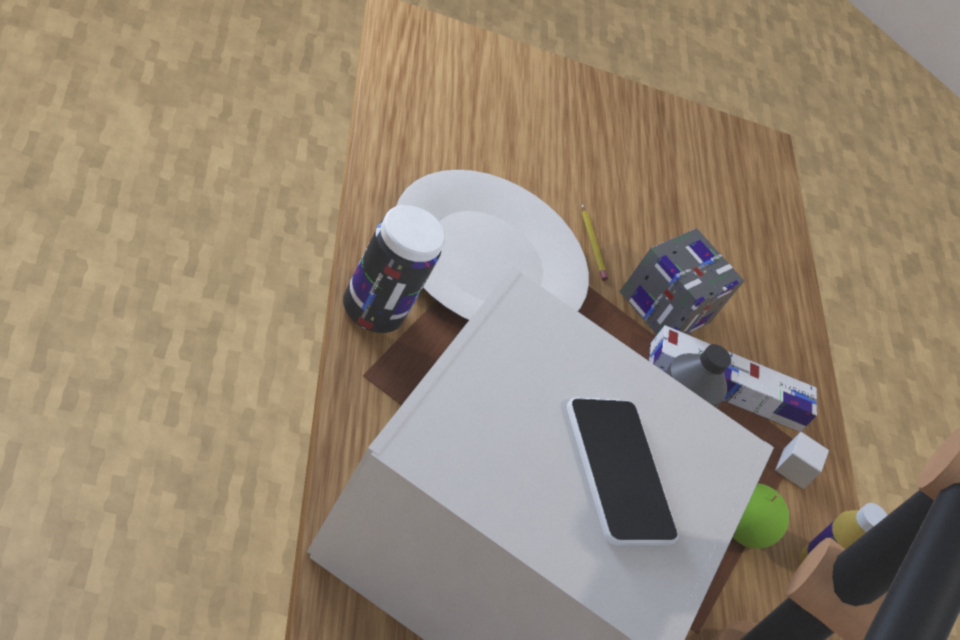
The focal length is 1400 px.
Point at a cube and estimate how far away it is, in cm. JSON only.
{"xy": [802, 460], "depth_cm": 156.4}
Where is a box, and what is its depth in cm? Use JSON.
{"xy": [681, 284], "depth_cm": 160.1}
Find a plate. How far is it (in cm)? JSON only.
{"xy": [495, 239], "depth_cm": 164.3}
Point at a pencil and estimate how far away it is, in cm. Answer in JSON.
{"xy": [594, 244], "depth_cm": 170.3}
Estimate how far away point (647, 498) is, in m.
1.239
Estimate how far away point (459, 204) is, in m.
1.653
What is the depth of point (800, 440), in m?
1.580
